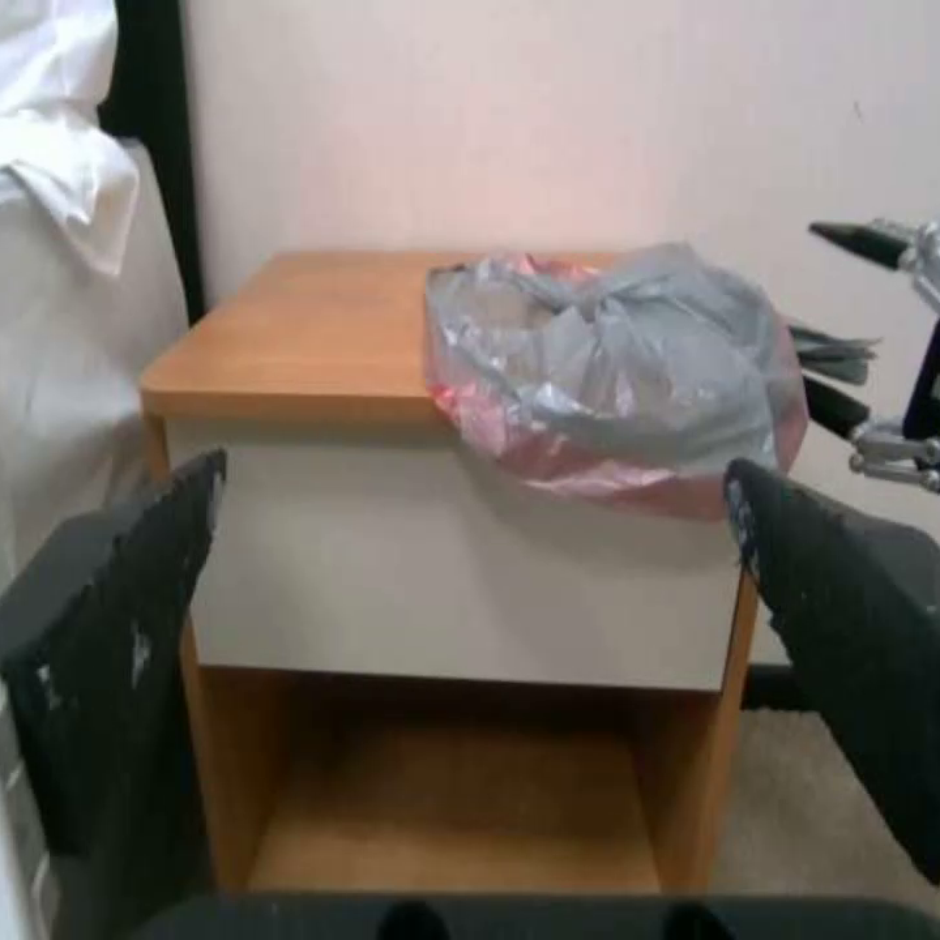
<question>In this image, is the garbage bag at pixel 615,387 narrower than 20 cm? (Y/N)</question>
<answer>Y</answer>
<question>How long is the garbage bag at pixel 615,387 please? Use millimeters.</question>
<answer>About 200 mm</answer>
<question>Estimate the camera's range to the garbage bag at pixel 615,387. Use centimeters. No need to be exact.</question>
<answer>About 30 cm</answer>
